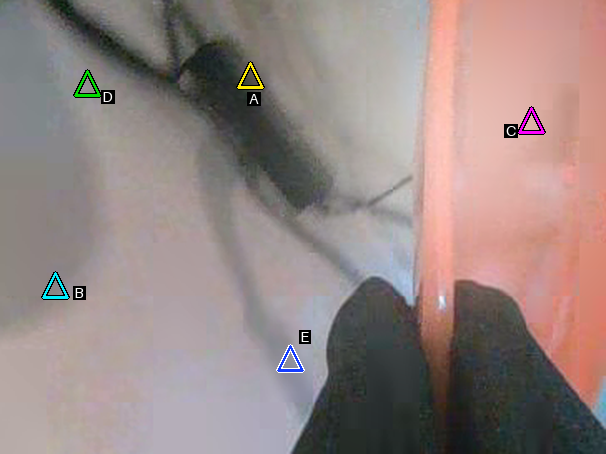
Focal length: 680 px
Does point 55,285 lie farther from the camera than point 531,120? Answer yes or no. yes
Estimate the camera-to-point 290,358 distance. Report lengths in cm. 36.3 cm
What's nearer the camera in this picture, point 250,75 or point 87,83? point 87,83
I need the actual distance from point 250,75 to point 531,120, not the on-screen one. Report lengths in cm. 28.2 cm
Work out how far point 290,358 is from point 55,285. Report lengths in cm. 15.8 cm
